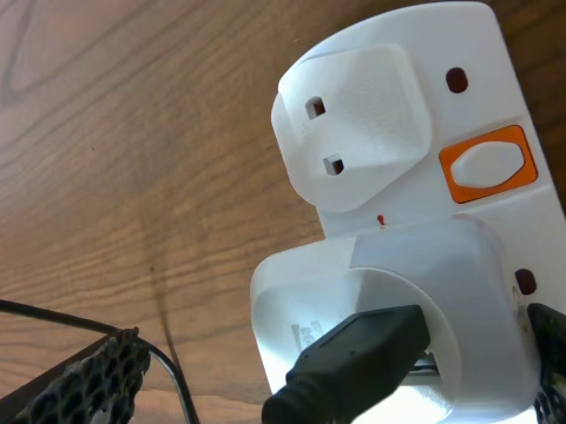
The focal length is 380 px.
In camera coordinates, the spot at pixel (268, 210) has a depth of 16.8 cm.
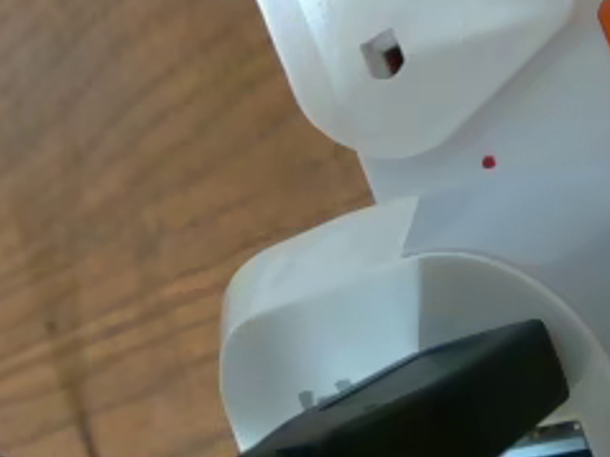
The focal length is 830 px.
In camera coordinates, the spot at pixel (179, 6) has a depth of 17.7 cm.
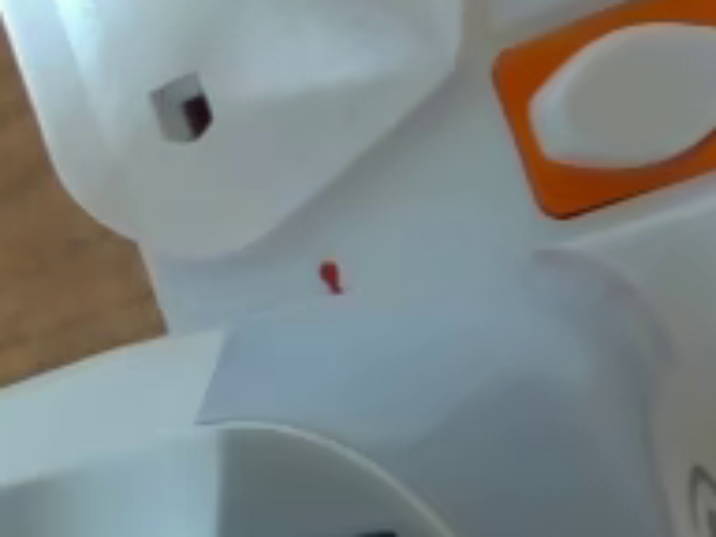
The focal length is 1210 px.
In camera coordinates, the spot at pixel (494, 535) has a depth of 7.7 cm.
